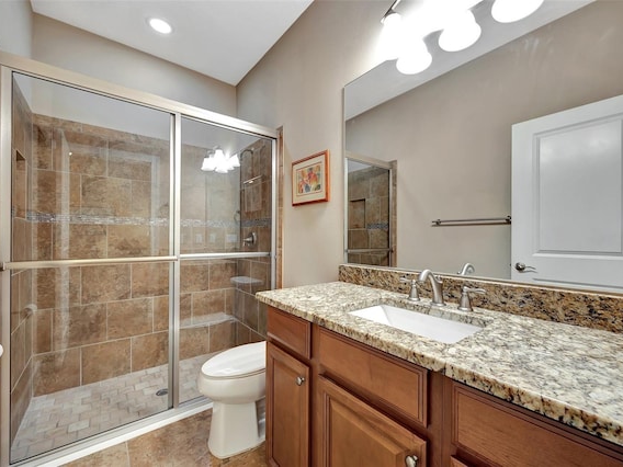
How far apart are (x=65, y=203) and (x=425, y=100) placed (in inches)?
92.8

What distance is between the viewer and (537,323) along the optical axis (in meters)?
0.87

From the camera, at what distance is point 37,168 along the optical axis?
1.76 meters

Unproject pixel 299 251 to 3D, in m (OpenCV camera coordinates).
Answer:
(-0.08, 0.14, 2.04)

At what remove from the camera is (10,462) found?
4.65ft

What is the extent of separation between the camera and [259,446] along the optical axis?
5.13ft

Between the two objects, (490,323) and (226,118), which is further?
(226,118)

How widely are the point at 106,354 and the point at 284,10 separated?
2.85 metres

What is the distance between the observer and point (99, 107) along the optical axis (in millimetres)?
1892

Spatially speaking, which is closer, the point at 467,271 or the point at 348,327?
the point at 348,327

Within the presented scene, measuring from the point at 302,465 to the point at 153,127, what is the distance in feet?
7.37

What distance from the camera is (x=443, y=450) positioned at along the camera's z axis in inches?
25.2

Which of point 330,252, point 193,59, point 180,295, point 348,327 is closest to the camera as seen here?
point 348,327

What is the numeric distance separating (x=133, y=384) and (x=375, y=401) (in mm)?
2146

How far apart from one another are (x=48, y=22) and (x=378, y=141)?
256 cm

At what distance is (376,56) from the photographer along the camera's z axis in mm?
1474

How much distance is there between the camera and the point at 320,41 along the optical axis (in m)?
1.82

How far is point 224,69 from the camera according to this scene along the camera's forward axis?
2.61m

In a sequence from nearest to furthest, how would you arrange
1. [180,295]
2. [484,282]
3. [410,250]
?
[484,282]
[410,250]
[180,295]

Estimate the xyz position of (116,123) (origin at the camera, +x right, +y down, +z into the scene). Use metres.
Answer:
(-1.42, -0.80, 2.04)

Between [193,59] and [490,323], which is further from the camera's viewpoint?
[193,59]

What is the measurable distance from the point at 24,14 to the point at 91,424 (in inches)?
103

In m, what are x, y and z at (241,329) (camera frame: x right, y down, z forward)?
(-0.63, 0.87, 2.50)
